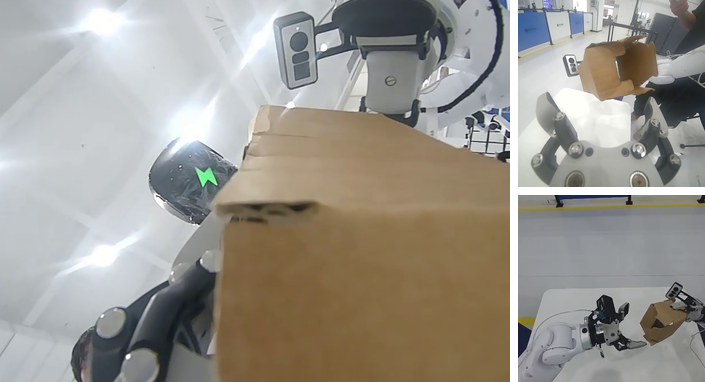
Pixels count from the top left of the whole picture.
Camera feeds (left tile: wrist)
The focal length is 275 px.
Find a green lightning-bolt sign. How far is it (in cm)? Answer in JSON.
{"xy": [205, 177], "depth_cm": 55.7}
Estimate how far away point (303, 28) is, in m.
0.252
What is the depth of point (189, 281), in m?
0.080
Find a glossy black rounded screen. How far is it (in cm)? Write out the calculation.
Location: (172, 187)
Edge pixels: (166, 211), (208, 146)
Apparent size = sqrt((208 - 166)^2 + (211 - 146)^2) = 77 px
Actual size: about 16.3 cm
Distance from the camera = focal length * actual size / apparent size = 275 * 16.3 / 77 = 58.2 cm
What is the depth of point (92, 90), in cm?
329.1
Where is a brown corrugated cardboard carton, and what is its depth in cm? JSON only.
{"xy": [378, 305], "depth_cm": 5.1}
